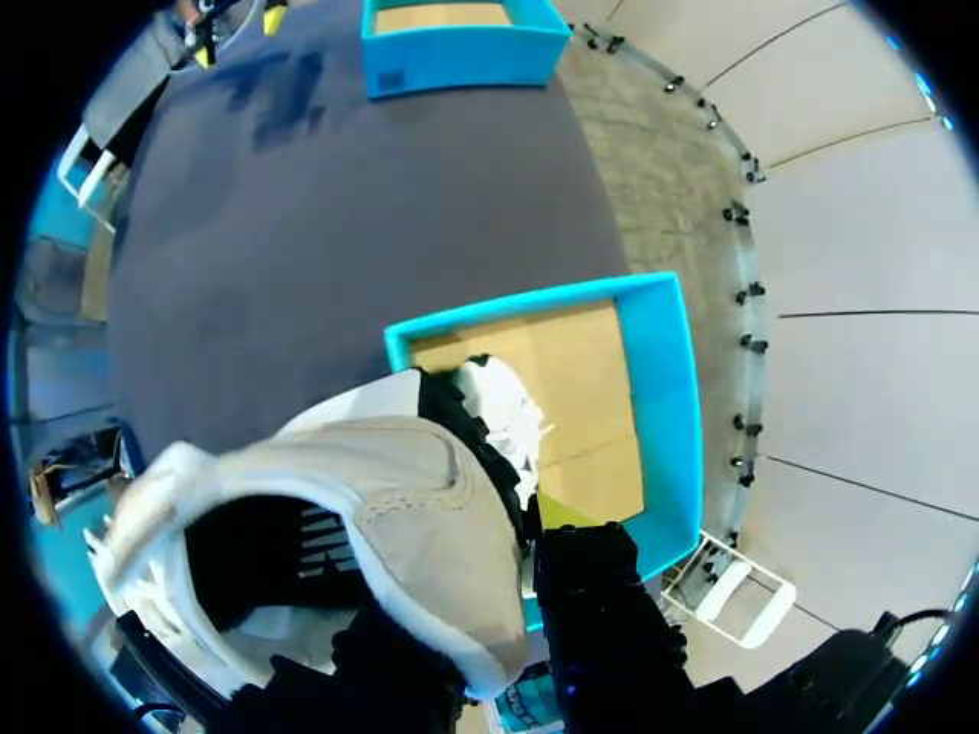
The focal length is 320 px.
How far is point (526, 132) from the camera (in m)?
0.397
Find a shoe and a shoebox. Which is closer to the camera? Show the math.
Shoe: at (497, 398), depth: about 34.2 cm
Shoebox: at (600, 350), depth: about 43.8 cm
Depths: 34.2 < 43.8
Closer: shoe
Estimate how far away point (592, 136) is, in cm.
123.9
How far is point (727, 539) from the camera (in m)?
1.700
